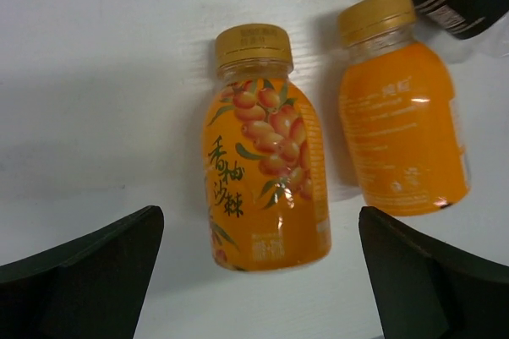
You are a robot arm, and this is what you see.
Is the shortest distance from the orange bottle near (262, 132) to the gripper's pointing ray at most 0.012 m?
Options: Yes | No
No
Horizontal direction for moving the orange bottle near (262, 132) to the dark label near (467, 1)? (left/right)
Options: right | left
right
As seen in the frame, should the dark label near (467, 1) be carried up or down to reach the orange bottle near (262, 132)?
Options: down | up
down
